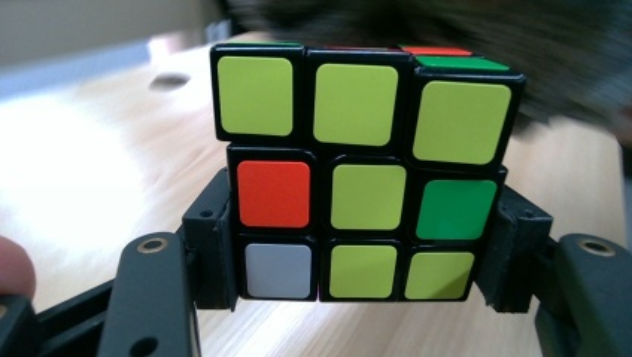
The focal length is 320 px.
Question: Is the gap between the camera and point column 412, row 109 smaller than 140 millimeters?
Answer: yes

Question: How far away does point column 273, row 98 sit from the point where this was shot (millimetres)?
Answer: 70 millimeters

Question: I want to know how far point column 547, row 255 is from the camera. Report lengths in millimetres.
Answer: 75 millimeters

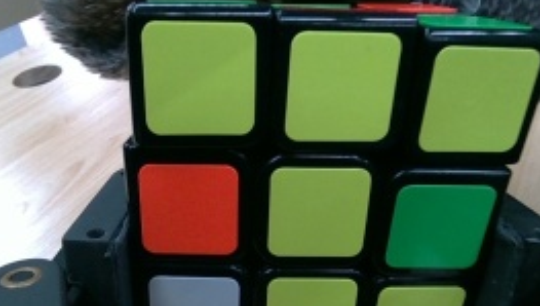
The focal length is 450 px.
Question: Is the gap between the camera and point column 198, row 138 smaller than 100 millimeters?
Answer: yes

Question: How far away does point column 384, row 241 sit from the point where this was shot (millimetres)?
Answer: 80 millimeters

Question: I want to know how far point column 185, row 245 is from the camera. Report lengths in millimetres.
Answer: 79 millimeters

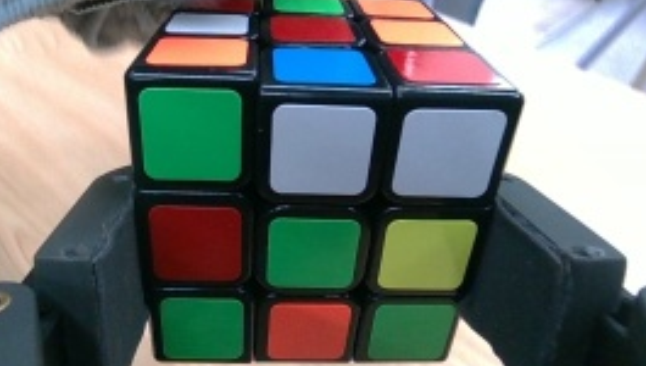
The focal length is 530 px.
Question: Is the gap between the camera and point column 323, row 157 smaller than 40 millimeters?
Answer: no

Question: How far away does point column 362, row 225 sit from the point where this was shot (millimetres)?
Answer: 85 millimeters

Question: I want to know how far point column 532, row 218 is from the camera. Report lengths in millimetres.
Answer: 83 millimeters

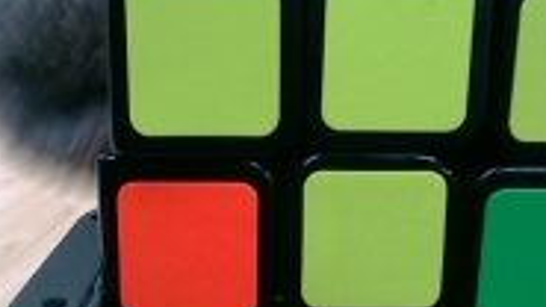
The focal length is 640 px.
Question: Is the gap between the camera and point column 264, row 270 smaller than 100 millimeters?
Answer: yes

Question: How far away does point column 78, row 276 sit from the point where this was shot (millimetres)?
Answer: 81 millimeters

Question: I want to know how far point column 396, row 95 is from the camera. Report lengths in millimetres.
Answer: 73 millimeters

